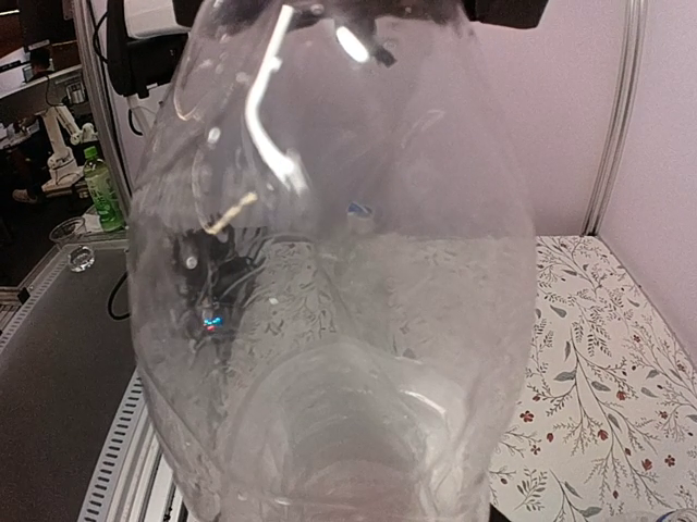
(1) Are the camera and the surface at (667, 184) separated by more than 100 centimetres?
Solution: no
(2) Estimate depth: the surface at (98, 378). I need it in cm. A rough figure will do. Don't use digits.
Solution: forty-three centimetres
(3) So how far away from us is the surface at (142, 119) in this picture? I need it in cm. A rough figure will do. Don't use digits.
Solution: thirty-eight centimetres
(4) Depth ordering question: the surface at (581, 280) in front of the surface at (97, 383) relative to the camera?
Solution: no
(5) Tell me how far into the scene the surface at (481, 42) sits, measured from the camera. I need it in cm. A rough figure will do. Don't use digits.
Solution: fifty-three centimetres
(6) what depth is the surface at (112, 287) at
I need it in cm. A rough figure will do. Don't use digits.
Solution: sixty centimetres
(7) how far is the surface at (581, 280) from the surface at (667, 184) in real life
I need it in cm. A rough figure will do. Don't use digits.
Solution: twenty-four centimetres
